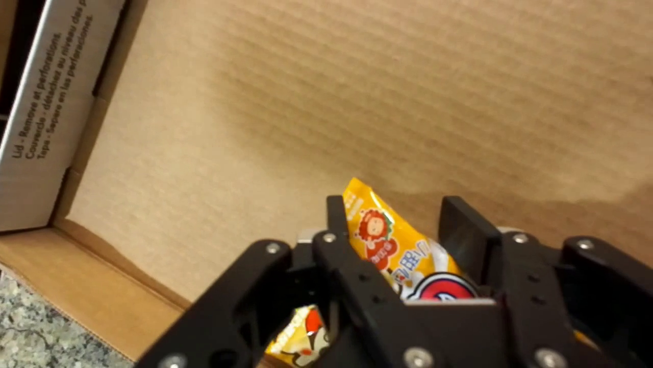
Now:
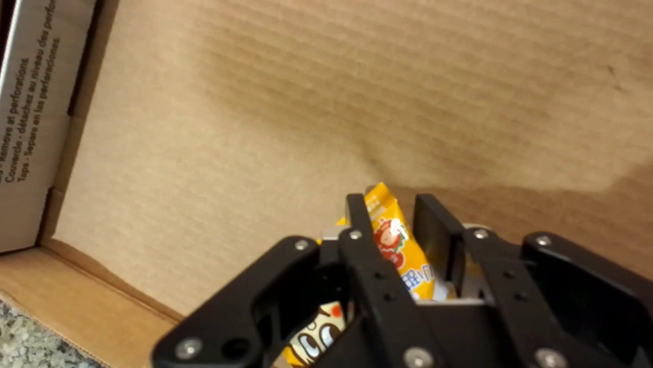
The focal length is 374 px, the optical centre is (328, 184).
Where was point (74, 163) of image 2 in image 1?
[94, 144]
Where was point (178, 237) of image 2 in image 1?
[196, 226]
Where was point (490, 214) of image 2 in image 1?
hidden
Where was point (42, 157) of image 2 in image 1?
[64, 135]
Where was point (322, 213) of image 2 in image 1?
hidden
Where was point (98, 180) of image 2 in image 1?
[118, 163]
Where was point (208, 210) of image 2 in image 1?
[228, 200]
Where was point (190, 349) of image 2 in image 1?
on the gripper
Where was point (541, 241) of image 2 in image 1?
on the gripper
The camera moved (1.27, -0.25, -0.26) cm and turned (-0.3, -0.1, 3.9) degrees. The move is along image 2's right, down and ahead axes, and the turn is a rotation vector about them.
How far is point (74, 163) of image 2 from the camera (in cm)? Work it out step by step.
Same point in image 1: (94, 144)
Lens distortion: small
With the camera's turn undone = (94, 144) rotated by (0.3, 0.1, -3.9) degrees = (93, 158)
Parallax in x = 93 − 74 = 19 px
Pixels from centre = 93 − 328 = -235 px
Depth = (focal length × move right − pixels from centre × move ahead) ÷ parallax = (374 × 1.27 − (-235) × (-0.26)) ÷ 19 = (474.98 − 61.1) ÷ 19 = 413.88 ÷ 19 = 21.8 cm
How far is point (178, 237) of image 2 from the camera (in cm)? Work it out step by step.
Same point in image 1: (196, 226)
Lens distortion: small
With the camera's turn undone = (196, 226) rotated by (0.3, 0.1, -3.9) degrees = (200, 233)
Parallax in x = 200 − 178 = 22 px
Pixels from centre = 200 − 328 = -128 px
Depth = (focal length × move right − pixels from centre × move ahead) ÷ parallax = (374 × 1.27 − (-128) × (-0.26)) ÷ 22 = (474.98 − 33.28) ÷ 22 = 441.7 ÷ 22 = 20.1 cm
